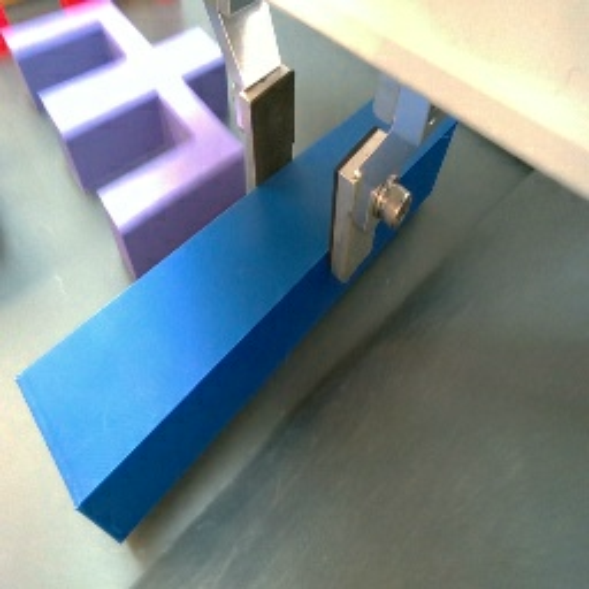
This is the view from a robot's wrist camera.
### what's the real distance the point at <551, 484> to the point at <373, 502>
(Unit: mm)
Straight line: 39 millimeters.

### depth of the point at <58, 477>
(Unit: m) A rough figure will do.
It's about 0.14 meters away.

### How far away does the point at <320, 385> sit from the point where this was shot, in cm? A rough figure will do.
Roughly 16 centimeters.

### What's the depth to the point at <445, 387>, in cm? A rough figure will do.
I'd estimate 11 centimeters.

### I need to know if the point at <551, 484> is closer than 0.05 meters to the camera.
No.

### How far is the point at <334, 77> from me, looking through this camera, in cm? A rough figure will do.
About 27 centimeters from the camera.

